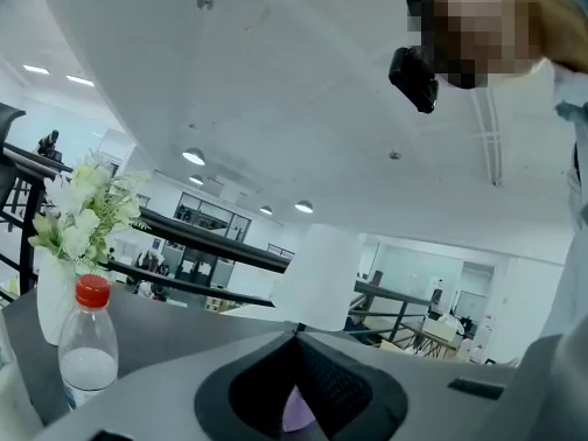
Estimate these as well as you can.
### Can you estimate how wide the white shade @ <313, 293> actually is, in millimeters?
134 mm

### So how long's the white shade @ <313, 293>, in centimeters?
18.9 cm

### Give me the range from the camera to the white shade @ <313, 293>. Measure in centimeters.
31.1 cm

